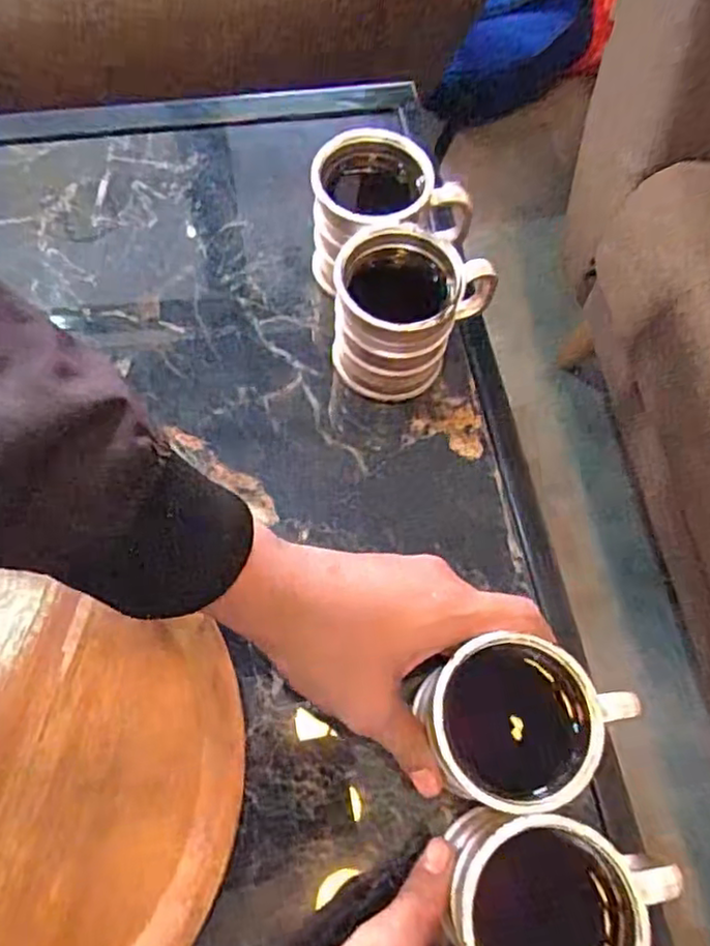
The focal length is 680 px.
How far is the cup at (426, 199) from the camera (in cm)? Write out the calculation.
Endpoints: (332, 137), (332, 296)
Real size ≈ 10.6 cm
Size in pixels = 296 - 137 = 159 px
Depth = focal length · real size / size in pixels = 680 · 10.6 / 159 = 45.3 cm
